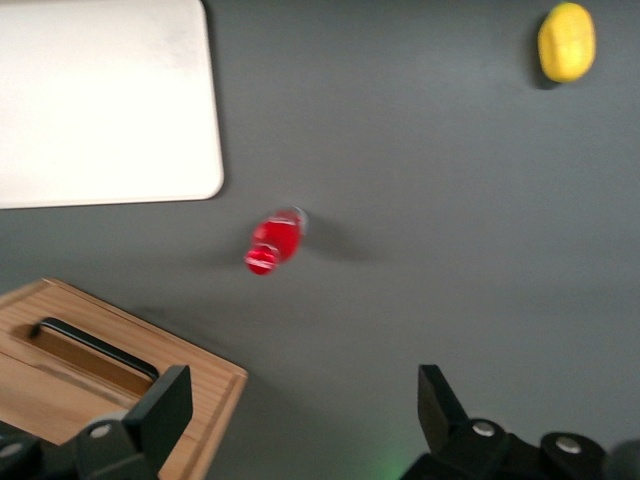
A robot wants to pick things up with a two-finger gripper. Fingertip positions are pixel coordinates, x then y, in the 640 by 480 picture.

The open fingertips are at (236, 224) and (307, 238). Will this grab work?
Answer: No

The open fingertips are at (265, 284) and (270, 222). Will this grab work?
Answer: Yes

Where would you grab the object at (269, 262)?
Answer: [[239, 239], [296, 259]]

